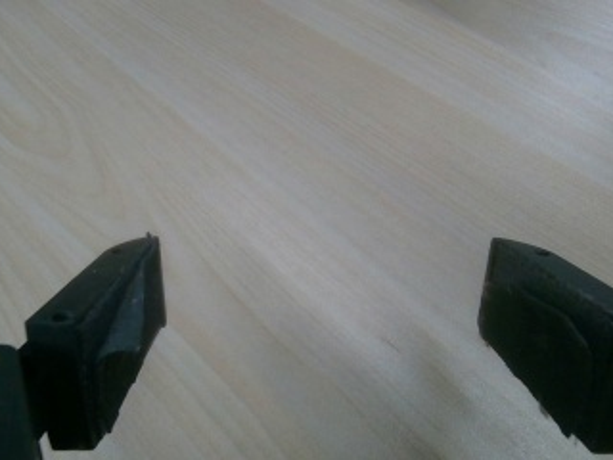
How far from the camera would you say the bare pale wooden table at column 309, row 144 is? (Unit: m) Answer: Depth: 0.170 m.
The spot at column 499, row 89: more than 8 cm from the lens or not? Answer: Yes
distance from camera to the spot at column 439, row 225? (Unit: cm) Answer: Estimated at 14.9 cm.
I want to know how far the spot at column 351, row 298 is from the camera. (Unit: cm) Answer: That's 13.7 cm.
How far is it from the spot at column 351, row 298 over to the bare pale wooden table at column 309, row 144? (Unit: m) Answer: ~0.067 m
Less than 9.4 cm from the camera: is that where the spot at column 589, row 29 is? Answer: No
